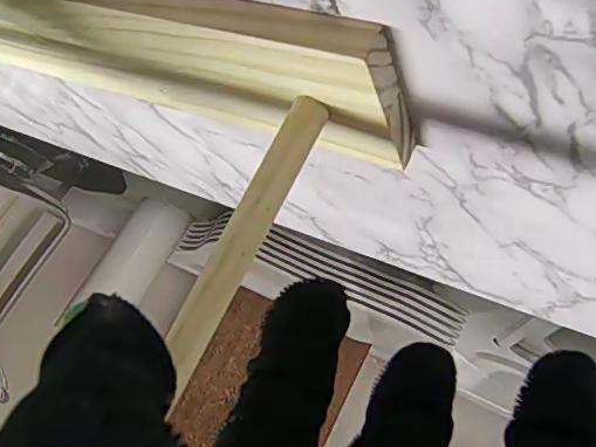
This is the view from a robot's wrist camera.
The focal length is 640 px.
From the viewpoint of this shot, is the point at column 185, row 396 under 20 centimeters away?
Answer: no
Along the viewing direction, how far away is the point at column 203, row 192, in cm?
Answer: Its depth is about 53.4 centimeters.
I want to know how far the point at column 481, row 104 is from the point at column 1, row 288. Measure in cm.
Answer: Approximately 51.8 centimeters.
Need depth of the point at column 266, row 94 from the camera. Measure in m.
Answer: I'd say 0.274 meters.
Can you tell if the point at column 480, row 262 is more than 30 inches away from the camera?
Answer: no
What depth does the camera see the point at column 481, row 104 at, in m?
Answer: The point at column 481, row 104 sits about 0.236 meters away.
